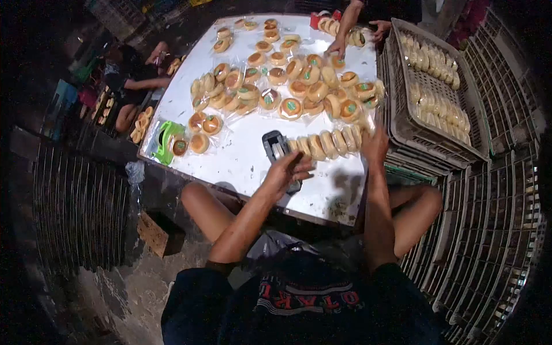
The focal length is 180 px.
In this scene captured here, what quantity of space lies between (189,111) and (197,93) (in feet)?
0.39

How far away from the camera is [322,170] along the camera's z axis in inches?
24.29

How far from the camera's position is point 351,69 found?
70.2cm

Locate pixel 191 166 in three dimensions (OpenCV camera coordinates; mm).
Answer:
(-370, -27, 716)

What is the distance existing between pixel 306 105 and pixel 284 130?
0.13 m

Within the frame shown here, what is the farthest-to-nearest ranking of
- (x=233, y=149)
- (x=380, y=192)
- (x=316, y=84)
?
1. (x=233, y=149)
2. (x=316, y=84)
3. (x=380, y=192)

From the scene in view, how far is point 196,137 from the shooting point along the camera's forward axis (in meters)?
0.70

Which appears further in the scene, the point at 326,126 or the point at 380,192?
the point at 326,126

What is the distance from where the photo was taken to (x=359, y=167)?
586 millimetres

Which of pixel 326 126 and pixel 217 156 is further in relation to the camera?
pixel 217 156

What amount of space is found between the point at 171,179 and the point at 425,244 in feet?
4.77

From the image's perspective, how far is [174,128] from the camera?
0.67 m

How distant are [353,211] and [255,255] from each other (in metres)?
0.36

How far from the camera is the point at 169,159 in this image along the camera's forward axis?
2.367ft

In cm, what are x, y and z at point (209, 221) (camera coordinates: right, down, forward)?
(-20.6, 15.3, 51.0)

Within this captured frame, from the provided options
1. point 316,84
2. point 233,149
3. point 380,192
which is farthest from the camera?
point 233,149

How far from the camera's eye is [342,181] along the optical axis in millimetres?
593

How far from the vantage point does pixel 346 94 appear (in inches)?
24.42

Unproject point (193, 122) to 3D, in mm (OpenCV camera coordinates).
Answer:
(-372, -225, 713)

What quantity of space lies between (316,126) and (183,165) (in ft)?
1.94

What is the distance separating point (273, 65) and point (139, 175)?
1.15 meters

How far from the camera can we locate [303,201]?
0.61 meters
